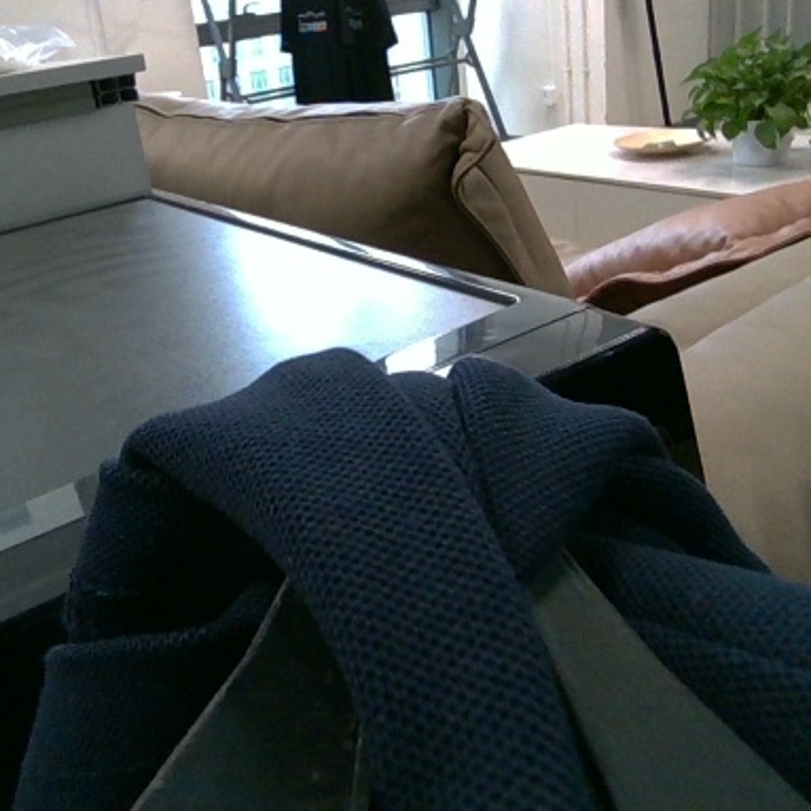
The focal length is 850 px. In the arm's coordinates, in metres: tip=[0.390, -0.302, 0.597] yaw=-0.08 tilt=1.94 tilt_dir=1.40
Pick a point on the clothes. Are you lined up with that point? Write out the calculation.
Clothes: pixel (433, 513)
Going straight down, the gripper lands at: (409, 468)
Error right in the picture ≈ 0.000 m
Error up in the picture ≈ -0.030 m
Picture right, in the arm's axes = (cos(yaw), sin(yaw)) = (cos(-0.08), sin(-0.08)) = (0.997, -0.080)
Picture up, in the arm's axes = (-sin(yaw), cos(yaw)) = (0.080, 0.997)
Move = error right * picture right + error up * picture up = 0.000 * (0.997, -0.080) + (-0.030) * (0.080, 0.997) = (-0.002, -0.030) m
Target = tip + move = (0.390, -0.302) + (-0.002, -0.030) = (0.388, -0.332) m
Length of the move = sqrt((-0.002)^2 + (-0.030)^2) = 0.030 m
Lined up (within 0.02 m)? 0.030 >= 0.02, so no
